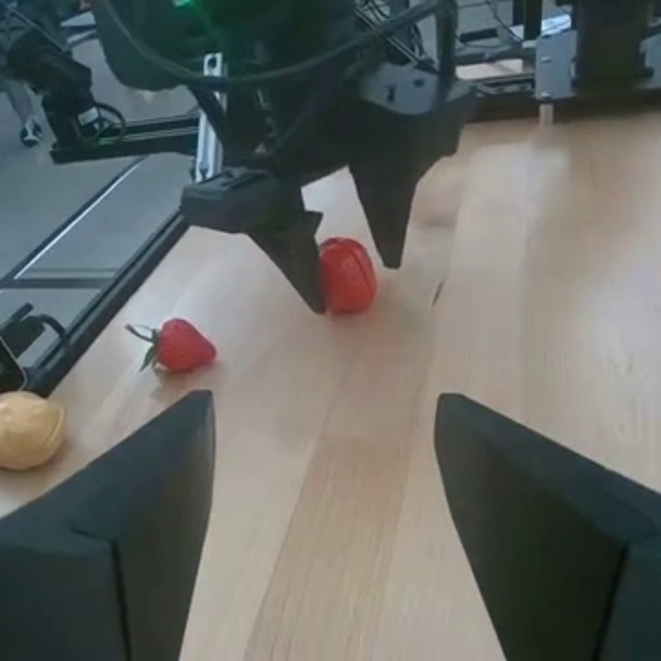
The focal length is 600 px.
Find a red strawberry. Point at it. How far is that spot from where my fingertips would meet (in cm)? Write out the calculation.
Where the fingertips would meet: pixel (332, 430), depth ≈ 10.9 cm
Red strawberry: pixel (180, 351), depth ≈ 36.2 cm
Forward = object depth - fingertip depth = 36.2 - 10.9 = 25.3 cm
Right of the fingertips ≈ -6.8 cm
Down from the fingertips ≈ -0.5 cm
Straight-line distance = √(forward² + right² + down²) = √(25.3² + (-6.8)² + (-0.5)²) = 26.2 cm
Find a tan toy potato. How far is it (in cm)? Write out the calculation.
Location: (17, 423)
Edge pixels: (17, 392), (17, 469)
Apparent span = 469 - 392 = 77 px
Real span ≈ 4.2 cm
Distance = focal length · real span / apparent span = 600 · 4.2 / 77 = 32.7 cm
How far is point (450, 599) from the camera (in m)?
0.23
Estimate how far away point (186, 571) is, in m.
0.08
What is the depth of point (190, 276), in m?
0.47
